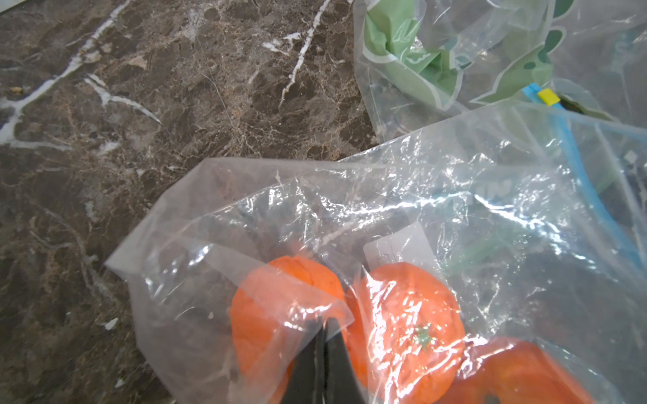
In this image, the depth of point (x=215, y=148) is roughly nineteen centimetres.
From where the picture was taken, point (x=198, y=111) is about nineteen centimetres away.
Checking point (x=343, y=332) against point (x=64, y=80), the one with less depth is point (x=343, y=332).
Along the camera's viewing axis, point (x=510, y=79) is twenty centimetres out.
Relative to the camera, point (x=147, y=73) sits at a depth of twenty centimetres.
